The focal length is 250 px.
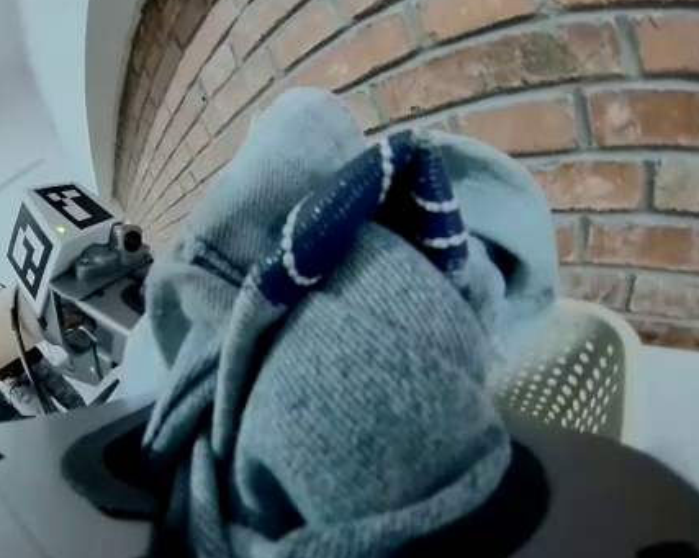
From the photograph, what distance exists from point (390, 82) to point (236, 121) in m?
0.277

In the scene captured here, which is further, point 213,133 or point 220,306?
point 213,133

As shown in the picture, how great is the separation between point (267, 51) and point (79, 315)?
0.362 m

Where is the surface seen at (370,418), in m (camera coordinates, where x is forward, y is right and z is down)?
(0.059, 0.006, 0.035)

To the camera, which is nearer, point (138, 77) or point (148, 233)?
point (138, 77)

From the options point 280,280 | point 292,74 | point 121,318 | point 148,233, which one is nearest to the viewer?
point 280,280

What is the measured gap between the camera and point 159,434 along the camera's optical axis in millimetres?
54

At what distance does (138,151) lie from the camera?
63.3 cm

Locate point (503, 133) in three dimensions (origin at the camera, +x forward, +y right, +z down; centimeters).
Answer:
(19.8, 14.6, -13.1)

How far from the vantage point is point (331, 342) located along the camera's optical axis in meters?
0.062

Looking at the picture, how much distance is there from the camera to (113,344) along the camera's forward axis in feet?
0.356

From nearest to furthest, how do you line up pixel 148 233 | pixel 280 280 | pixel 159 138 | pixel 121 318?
pixel 280 280 → pixel 121 318 → pixel 159 138 → pixel 148 233

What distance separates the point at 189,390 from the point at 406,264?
2.94 inches

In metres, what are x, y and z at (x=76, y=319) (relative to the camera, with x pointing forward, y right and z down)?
(0.101, -0.174, 0.028)

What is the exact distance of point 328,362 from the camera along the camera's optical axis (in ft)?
0.200

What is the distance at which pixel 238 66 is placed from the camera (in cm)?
27.3

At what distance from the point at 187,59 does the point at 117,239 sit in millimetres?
419

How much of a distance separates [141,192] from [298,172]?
1.284 m

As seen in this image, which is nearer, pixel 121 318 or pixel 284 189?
pixel 284 189

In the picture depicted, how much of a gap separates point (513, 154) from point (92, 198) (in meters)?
0.374

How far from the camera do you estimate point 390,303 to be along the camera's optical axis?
0.065 metres

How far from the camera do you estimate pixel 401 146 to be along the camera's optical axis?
0.067 meters

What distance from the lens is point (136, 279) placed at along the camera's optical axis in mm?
146
